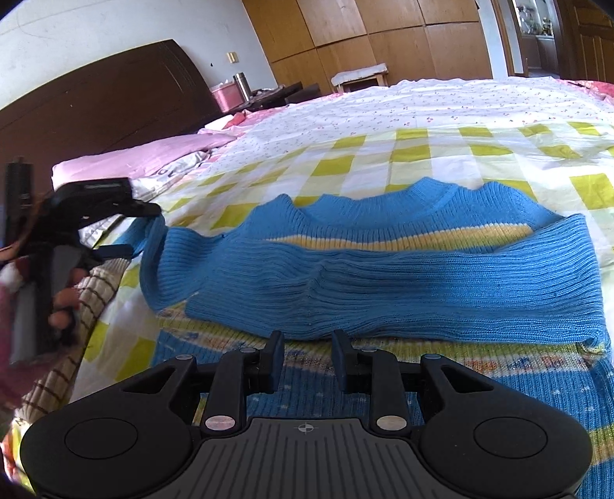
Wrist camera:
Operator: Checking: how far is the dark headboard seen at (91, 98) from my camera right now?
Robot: It's about 80.6 cm away.
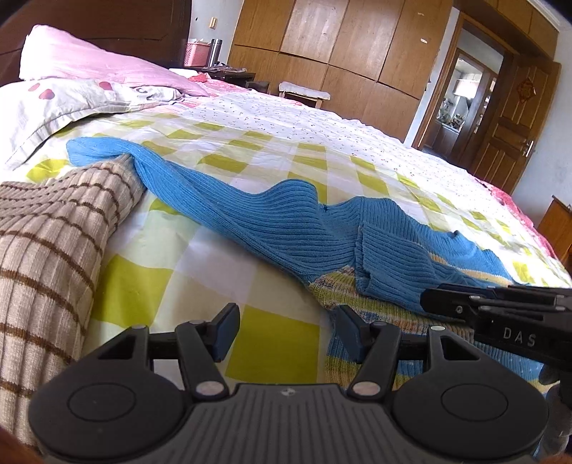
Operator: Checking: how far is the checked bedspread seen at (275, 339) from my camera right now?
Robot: It's about 16.8 cm away.
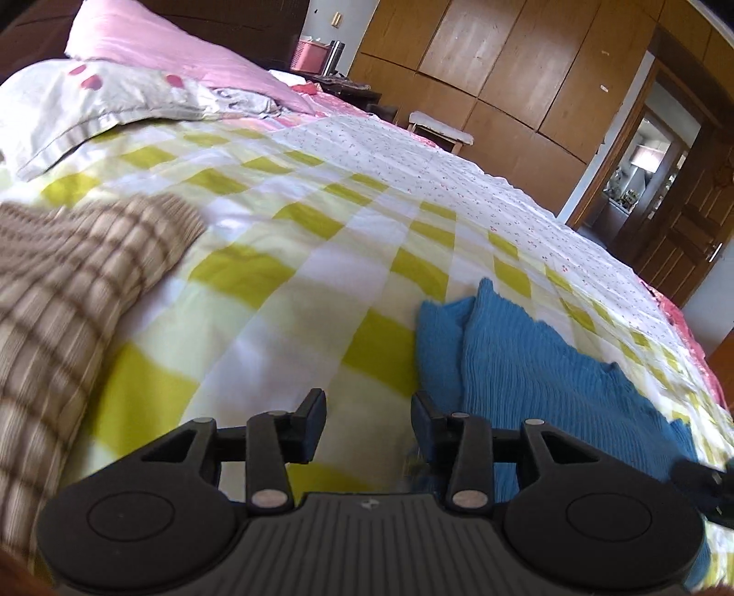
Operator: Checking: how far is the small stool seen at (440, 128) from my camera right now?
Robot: It's about 167.5 cm away.
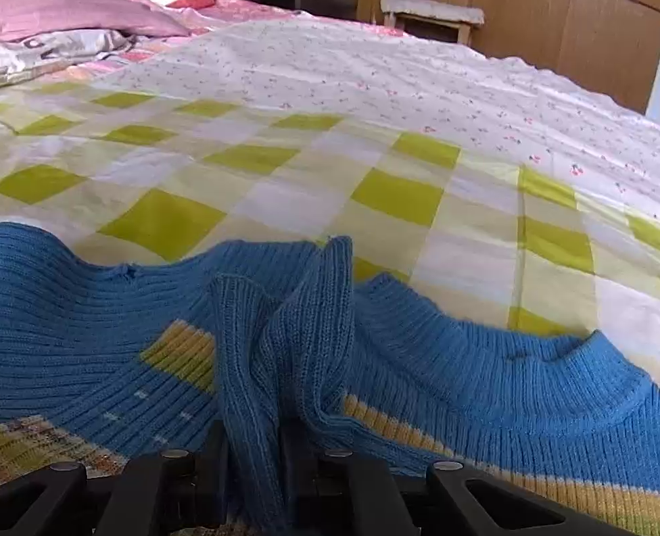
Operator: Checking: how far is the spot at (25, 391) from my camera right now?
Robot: It's about 15.9 cm away.
